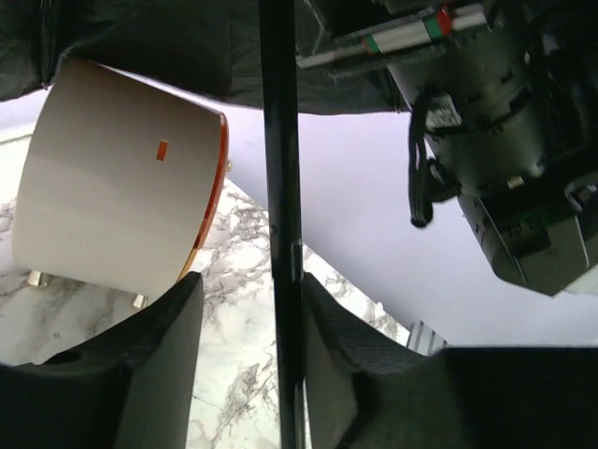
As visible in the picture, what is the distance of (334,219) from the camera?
0.81 metres

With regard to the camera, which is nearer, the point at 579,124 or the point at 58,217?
the point at 579,124

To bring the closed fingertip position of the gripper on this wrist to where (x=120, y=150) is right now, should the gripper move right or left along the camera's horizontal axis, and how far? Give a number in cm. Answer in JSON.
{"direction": "left", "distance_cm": 14.8}

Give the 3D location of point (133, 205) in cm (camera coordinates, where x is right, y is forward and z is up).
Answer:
(-15.9, 37.6, 1.8)

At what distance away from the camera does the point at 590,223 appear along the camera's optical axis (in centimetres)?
22.0

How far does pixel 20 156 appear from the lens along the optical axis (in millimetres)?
582

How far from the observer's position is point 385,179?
734mm

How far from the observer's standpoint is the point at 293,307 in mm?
126

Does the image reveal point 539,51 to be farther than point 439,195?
No

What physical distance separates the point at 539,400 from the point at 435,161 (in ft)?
0.70

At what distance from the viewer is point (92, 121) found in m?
0.35

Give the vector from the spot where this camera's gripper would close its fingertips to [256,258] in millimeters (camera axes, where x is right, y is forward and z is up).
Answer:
(-58, 564, -40)

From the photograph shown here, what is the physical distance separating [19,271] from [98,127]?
0.24m

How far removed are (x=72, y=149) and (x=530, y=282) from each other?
364 millimetres

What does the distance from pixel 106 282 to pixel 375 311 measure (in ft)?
1.69

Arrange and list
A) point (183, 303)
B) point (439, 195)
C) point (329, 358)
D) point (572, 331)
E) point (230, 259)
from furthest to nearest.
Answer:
point (572, 331), point (230, 259), point (439, 195), point (183, 303), point (329, 358)

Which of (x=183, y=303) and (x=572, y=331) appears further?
(x=572, y=331)

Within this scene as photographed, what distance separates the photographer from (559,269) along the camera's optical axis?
0.748 ft

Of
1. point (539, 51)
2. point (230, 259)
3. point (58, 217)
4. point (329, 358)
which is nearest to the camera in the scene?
point (329, 358)

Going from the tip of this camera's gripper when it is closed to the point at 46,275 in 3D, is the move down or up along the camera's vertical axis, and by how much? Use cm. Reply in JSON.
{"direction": "down", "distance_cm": 4.1}

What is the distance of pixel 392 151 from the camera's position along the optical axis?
2.322 feet

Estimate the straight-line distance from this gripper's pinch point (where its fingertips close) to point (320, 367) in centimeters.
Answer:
6.1

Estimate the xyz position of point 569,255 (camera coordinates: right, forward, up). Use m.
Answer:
(0.141, 0.221, -0.016)

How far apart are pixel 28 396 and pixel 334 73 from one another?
15.5cm

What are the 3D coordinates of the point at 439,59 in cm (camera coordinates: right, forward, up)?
(5.6, 16.7, 6.6)

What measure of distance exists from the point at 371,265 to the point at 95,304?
51.6 centimetres

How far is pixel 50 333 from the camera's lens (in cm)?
44.3
